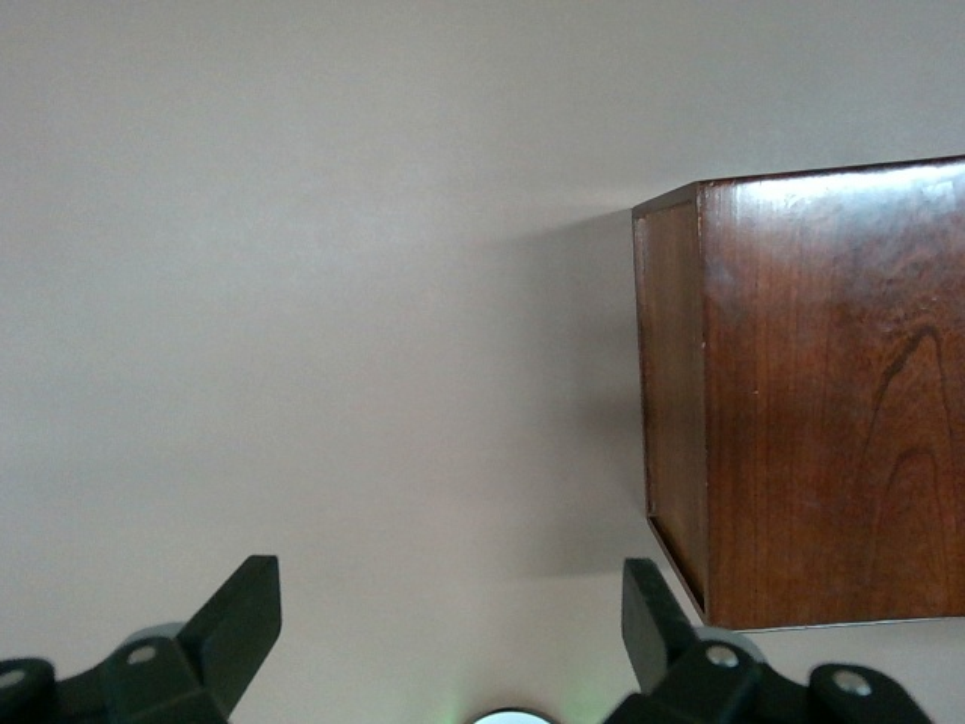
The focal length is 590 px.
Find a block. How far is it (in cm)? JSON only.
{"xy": [802, 294], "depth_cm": 40.6}
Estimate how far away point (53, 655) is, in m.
0.711
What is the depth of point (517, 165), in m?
0.599
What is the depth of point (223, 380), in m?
0.648
